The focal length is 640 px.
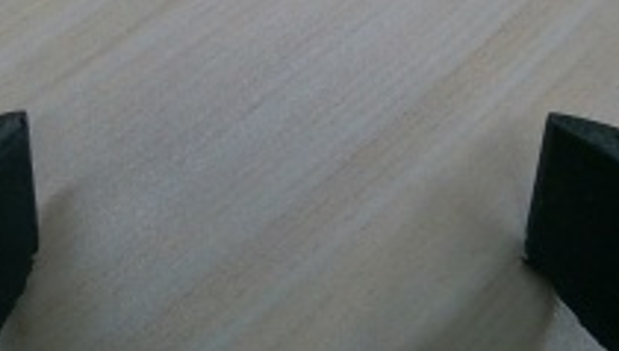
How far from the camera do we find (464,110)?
11.9 centimetres

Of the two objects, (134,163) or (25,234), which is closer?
(25,234)

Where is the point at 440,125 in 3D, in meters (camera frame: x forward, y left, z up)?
(0.117, -0.023, 0.009)

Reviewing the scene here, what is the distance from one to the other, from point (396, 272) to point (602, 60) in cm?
6.0

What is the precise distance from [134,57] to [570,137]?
74 mm

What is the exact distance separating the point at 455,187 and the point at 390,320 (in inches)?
1.01

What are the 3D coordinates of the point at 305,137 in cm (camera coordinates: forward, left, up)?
(11.3, 0.1, 0.7)

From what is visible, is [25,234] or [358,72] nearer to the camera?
[25,234]

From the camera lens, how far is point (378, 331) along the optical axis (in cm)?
10.2

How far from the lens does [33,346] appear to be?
0.310ft

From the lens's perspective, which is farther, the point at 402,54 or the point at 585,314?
the point at 402,54

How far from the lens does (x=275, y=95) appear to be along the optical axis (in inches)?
4.57

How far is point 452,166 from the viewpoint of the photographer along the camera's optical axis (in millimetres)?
115

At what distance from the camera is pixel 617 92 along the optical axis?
125 millimetres

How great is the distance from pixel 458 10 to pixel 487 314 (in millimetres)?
58

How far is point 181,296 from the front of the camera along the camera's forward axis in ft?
0.329

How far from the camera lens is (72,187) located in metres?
0.104

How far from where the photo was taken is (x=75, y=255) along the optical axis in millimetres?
100

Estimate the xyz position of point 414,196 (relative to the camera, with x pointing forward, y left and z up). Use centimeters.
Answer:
(11.2, -1.7, -0.3)

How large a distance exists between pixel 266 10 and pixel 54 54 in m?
0.042
